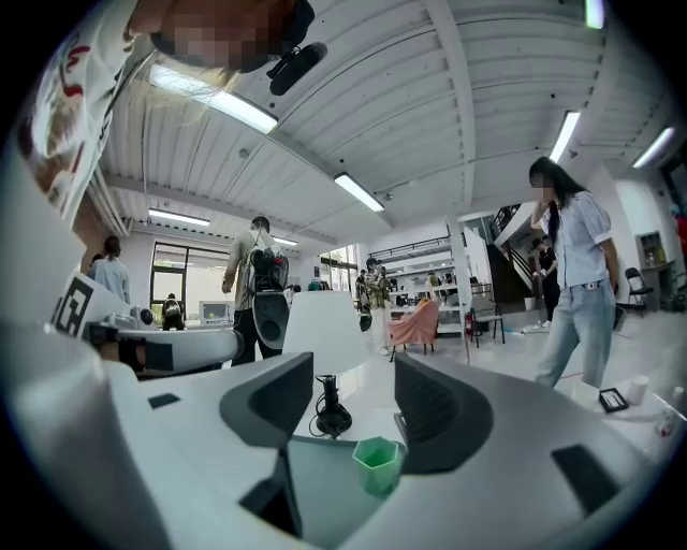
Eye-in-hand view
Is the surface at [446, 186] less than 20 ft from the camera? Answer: yes
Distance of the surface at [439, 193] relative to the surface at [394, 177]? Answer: 3.9 ft
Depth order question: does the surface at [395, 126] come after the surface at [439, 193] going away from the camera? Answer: no
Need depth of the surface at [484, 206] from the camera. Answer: 9.6 ft
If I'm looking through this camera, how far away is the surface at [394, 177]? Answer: 8.1 ft
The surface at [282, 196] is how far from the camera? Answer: 9.0 ft
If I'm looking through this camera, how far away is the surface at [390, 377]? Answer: 5.7 ft
